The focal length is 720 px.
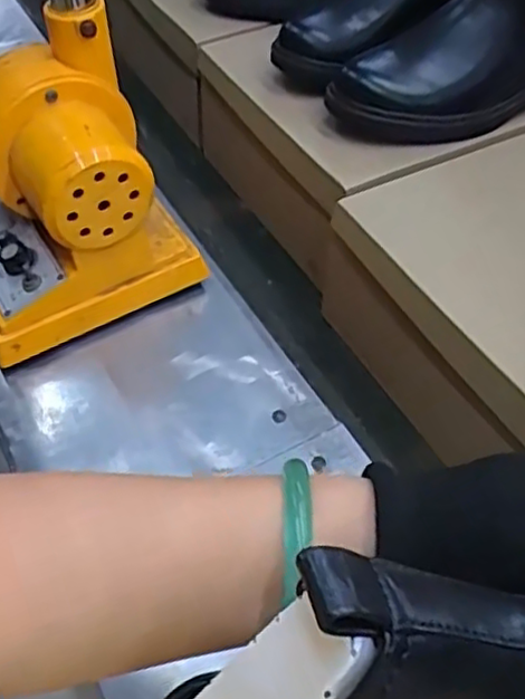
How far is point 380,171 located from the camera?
1.859ft

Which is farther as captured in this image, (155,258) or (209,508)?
(155,258)

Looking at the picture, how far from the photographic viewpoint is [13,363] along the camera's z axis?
1.868 feet

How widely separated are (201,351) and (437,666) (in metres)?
0.42

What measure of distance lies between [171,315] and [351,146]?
0.674 feet

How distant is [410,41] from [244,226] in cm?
22.4

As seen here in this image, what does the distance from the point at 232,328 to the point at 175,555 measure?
0.36m

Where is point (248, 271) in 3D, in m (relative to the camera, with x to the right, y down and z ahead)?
(-0.014, -0.072, 0.667)

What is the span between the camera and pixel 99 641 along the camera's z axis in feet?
0.86

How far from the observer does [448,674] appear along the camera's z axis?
18.7 centimetres

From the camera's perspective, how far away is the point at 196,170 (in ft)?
2.54

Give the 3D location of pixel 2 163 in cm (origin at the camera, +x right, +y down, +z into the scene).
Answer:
(-20.4, -14.6, 54.6)

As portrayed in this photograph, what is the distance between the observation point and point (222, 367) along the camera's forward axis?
58.0 cm

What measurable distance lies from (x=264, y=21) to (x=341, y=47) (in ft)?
0.48

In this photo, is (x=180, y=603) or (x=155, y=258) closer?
(x=180, y=603)

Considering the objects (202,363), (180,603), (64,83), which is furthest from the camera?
(202,363)

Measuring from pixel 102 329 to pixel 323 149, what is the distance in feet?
0.78

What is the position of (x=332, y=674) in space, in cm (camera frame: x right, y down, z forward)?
(1.6, 7.8, 17.9)

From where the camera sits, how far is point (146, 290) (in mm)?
599

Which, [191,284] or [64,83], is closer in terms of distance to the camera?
[64,83]

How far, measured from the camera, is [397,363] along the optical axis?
54.7 cm

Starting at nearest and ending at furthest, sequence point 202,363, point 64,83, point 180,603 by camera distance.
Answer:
point 180,603 < point 64,83 < point 202,363

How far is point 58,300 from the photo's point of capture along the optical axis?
56.6 centimetres
